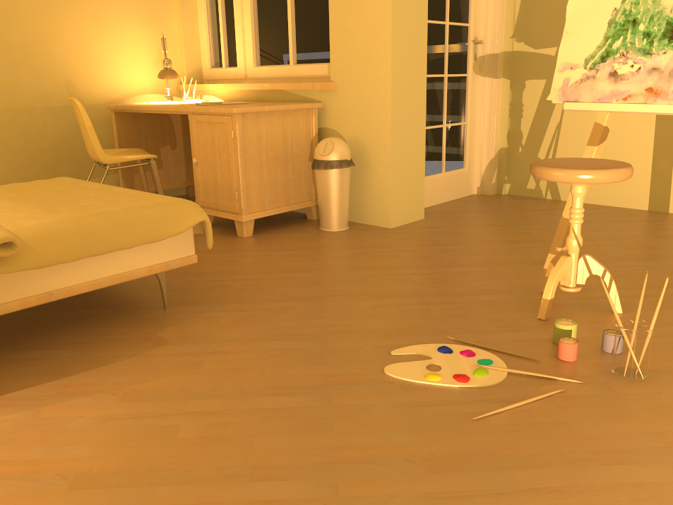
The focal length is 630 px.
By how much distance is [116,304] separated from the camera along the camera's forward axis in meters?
2.53

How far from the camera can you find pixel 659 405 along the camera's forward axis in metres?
1.67

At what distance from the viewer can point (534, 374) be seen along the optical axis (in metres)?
1.85

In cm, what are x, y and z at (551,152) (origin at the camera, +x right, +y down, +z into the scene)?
(151, -70, 439)

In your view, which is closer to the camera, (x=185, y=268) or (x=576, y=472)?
(x=576, y=472)

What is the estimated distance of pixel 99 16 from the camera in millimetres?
4236

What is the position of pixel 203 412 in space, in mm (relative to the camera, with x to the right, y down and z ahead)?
(-362, 433, 1695)

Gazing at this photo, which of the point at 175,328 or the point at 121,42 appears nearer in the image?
the point at 175,328

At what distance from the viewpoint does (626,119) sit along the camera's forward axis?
4.01m

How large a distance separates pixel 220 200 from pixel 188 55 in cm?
166

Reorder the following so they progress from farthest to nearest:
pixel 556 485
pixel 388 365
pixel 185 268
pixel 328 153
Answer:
pixel 328 153
pixel 185 268
pixel 388 365
pixel 556 485

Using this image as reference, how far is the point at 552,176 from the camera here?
2153 millimetres

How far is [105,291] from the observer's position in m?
2.70

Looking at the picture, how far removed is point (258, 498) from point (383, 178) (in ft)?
8.38

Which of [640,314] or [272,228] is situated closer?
[640,314]

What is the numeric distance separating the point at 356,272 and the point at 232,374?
1.09 meters

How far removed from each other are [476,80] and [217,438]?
360cm

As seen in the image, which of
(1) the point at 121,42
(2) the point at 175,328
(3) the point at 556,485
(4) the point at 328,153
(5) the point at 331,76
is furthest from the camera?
(1) the point at 121,42

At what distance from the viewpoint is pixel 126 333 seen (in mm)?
2239

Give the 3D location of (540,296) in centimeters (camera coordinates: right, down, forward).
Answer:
(82, 18, 251)

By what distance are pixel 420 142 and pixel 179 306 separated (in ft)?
6.30

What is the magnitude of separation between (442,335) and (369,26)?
206cm

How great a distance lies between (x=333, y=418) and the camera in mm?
1648
